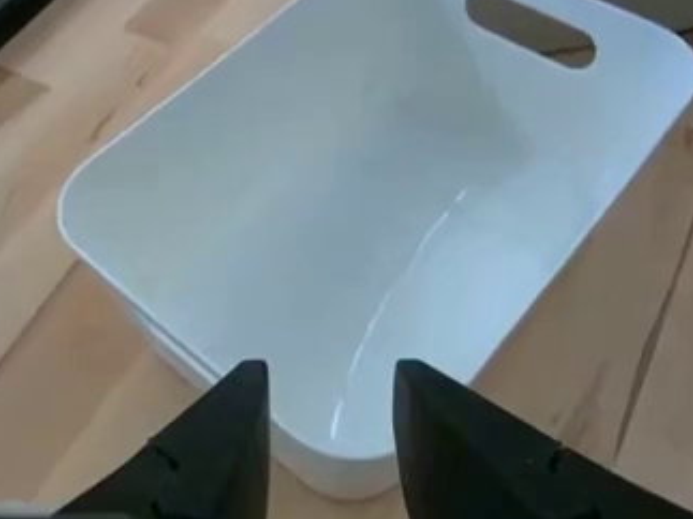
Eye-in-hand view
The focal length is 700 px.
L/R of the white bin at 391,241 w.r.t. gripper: right
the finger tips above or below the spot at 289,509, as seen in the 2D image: above
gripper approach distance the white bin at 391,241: 0.191m
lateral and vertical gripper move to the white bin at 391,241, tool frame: 0.043m to the right, then 0.037m down
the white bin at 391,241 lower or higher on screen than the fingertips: higher
